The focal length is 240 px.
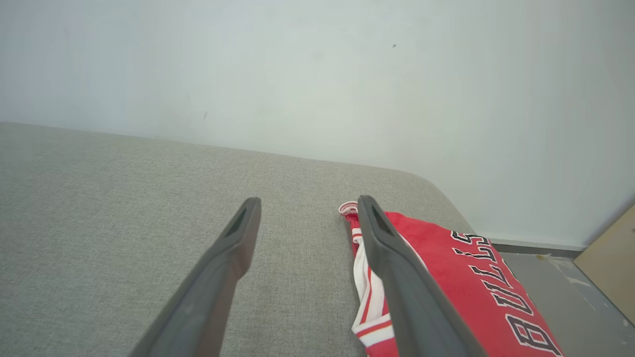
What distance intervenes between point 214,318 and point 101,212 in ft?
0.879

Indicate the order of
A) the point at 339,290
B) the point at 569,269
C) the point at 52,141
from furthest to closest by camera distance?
the point at 569,269 → the point at 52,141 → the point at 339,290

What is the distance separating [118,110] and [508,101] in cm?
86.2

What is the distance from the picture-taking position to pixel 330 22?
0.445 m

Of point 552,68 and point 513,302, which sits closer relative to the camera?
point 513,302

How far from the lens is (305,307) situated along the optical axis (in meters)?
0.209

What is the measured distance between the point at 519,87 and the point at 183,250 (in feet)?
2.268

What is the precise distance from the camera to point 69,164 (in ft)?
0.986

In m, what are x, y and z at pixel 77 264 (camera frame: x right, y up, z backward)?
(-0.205, -0.058, -0.199)

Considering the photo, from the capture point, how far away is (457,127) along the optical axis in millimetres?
558

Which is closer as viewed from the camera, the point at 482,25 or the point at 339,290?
the point at 339,290

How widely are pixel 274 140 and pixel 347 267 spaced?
15.79 inches

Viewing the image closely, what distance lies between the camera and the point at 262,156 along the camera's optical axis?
16.41 inches

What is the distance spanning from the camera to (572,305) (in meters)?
0.669

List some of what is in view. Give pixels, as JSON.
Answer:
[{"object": "tan board", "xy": [612, 258]}]

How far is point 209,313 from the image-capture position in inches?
2.48

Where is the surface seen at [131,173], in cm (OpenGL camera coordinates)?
(-24.0, 3.0, -30.9)

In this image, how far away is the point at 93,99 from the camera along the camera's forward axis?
1.664 feet
